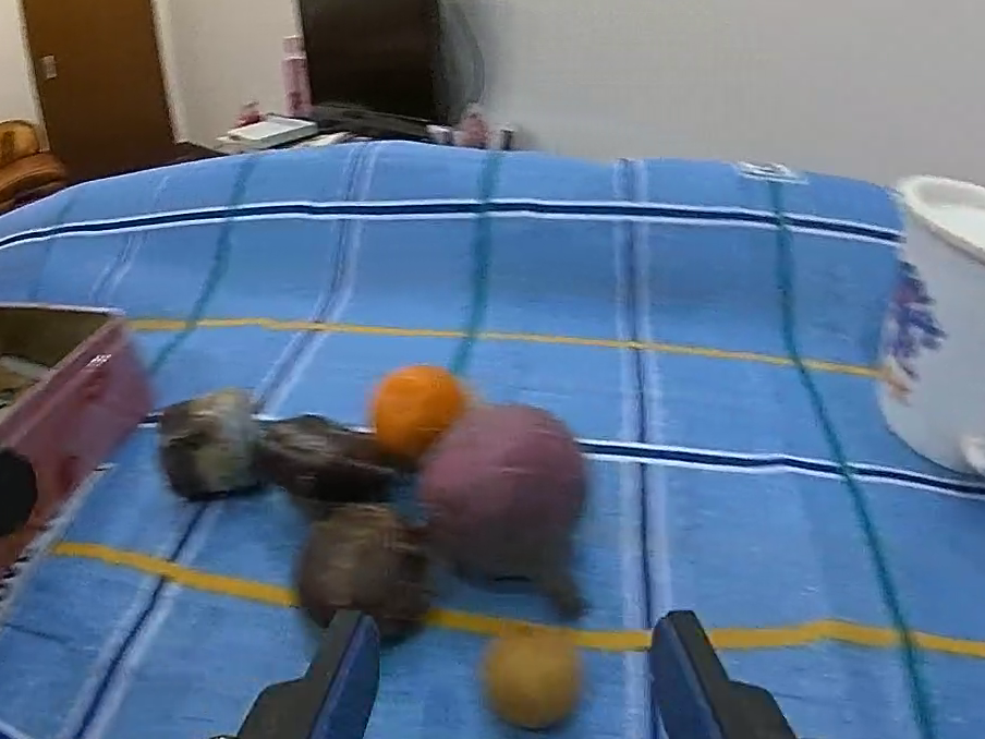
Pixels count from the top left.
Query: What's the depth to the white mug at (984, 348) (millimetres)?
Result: 191
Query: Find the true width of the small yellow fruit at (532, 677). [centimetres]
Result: 2.4
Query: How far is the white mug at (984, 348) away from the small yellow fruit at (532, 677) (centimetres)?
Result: 18.9
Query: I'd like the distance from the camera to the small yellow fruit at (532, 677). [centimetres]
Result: 15.2
